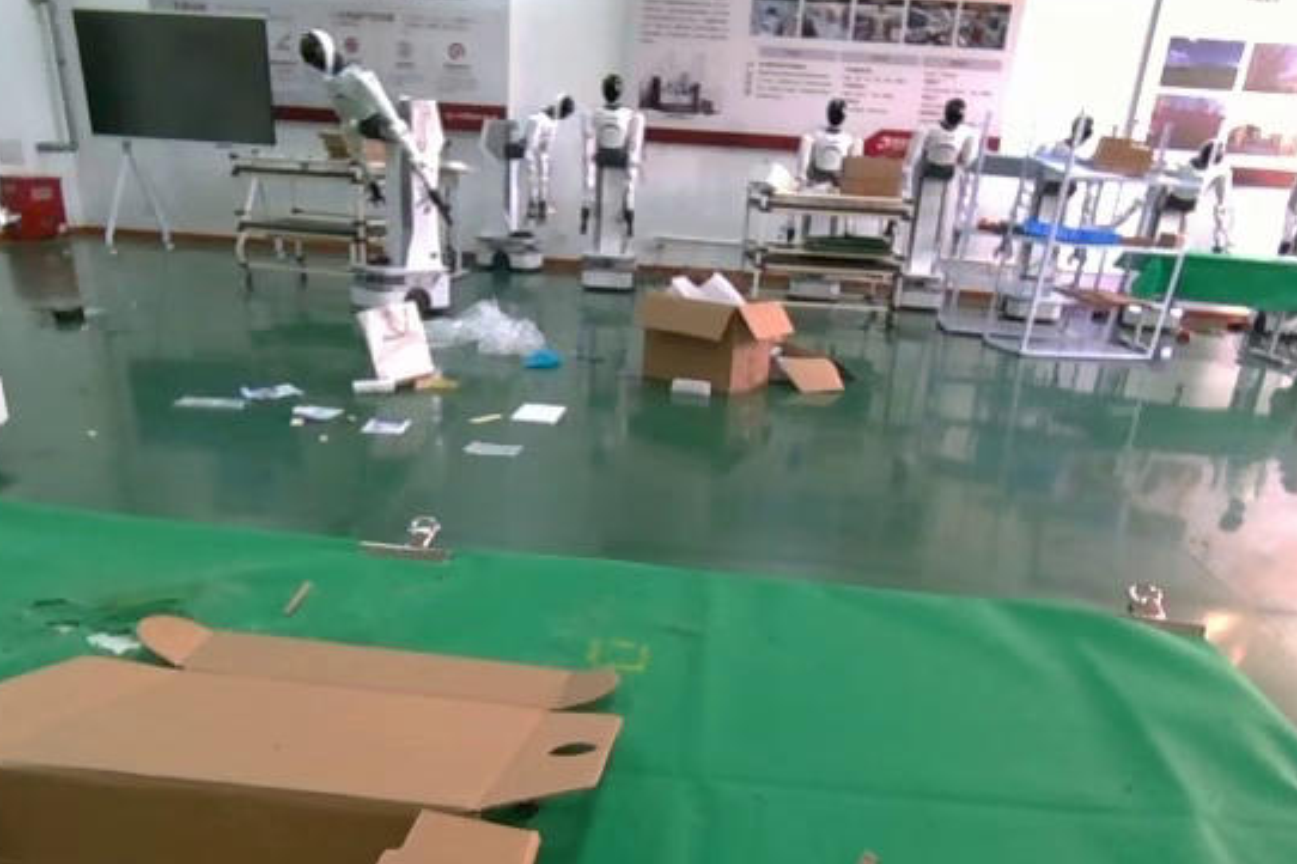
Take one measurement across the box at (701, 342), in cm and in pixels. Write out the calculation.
Actual size ≈ 57.2 cm
Opposite edges: (644, 337), (772, 349)
Apparent size = √((772 − 644)² + (349 − 337)²) = 129 px
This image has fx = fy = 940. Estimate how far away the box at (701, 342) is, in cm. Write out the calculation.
Depth = focal length × actual size / apparent size = 940 × 57.2 / 129 = 416.8 cm
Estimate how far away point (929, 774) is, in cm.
53.2
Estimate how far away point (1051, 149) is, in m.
4.785
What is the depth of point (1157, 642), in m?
0.695
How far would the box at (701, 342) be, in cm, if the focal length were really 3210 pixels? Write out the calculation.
Depth = focal length × actual size / apparent size = 3210 × 57.2 / 129 = 1423.3 cm
